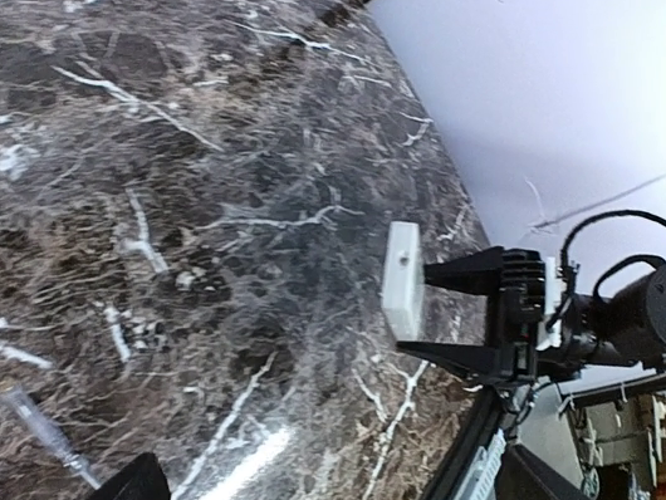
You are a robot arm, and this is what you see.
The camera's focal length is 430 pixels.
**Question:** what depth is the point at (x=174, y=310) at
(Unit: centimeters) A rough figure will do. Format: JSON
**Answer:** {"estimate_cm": 30}

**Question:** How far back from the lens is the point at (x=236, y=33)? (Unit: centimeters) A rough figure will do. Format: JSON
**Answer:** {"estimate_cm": 45}

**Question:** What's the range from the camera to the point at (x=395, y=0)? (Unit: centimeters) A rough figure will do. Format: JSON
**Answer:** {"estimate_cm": 81}

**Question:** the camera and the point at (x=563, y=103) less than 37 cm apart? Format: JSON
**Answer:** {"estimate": false}

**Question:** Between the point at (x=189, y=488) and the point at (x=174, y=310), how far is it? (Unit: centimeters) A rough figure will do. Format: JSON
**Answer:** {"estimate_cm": 13}

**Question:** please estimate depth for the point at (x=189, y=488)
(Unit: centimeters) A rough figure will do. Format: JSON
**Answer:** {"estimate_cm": 26}

